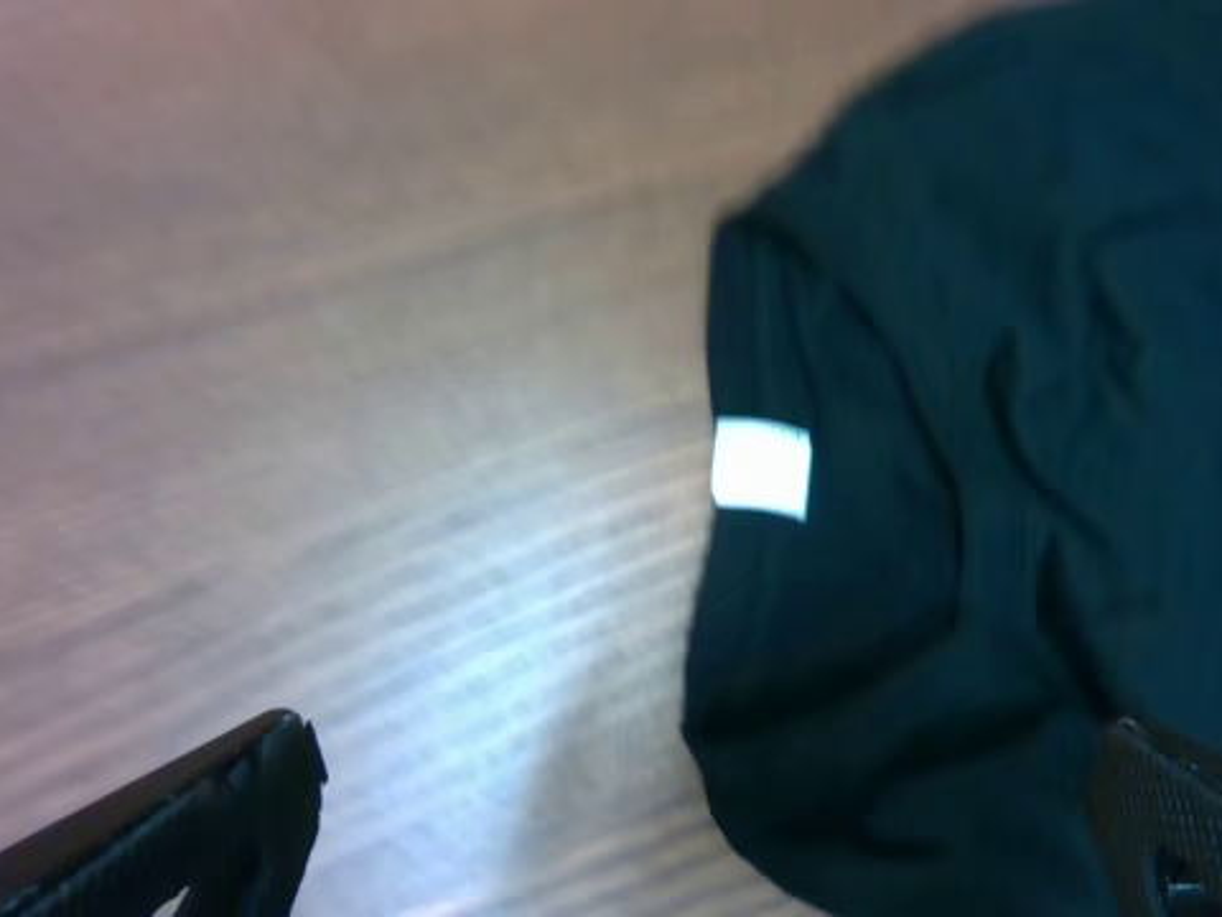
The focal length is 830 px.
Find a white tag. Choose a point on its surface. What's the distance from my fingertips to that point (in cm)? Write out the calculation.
Where the fingertips would meet: pixel (701, 759), depth: about 9.5 cm
White tag: pixel (765, 447), depth: about 27.9 cm
Forward = object depth - fingertip depth = 27.9 - 9.5 = 18.4 cm
Right of the fingertips: about 2.1 cm
Down from the fingertips: about -3.8 cm
Distance = sqrt(forward^2 + right^2 + down^2) = sqrt(18.4^2 + 2.1^2 + (-3.8)^2) = 18.9 cm
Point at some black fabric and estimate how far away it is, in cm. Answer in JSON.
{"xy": [1164, 510], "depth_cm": 28.3}
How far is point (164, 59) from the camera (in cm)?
30.2
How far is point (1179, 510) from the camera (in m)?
0.283
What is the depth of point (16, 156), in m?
0.288
